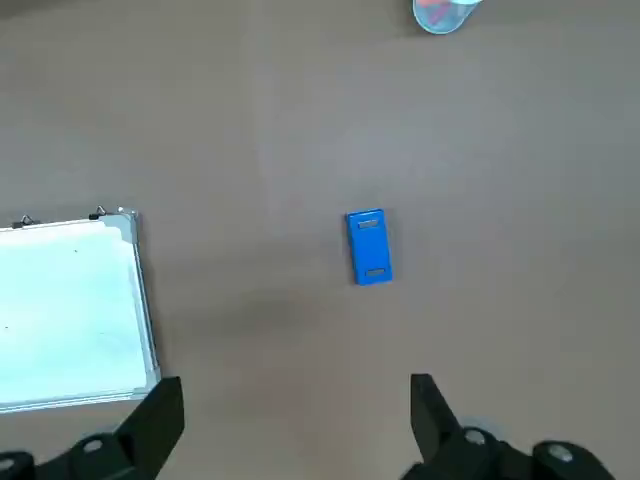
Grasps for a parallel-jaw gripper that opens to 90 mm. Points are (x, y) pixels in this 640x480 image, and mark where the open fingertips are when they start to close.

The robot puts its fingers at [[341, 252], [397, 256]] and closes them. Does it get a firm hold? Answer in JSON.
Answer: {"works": true}

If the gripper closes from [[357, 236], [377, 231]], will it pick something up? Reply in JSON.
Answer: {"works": false, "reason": "too_narrow"}

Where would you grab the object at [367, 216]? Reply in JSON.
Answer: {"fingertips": [[344, 250], [392, 242]]}

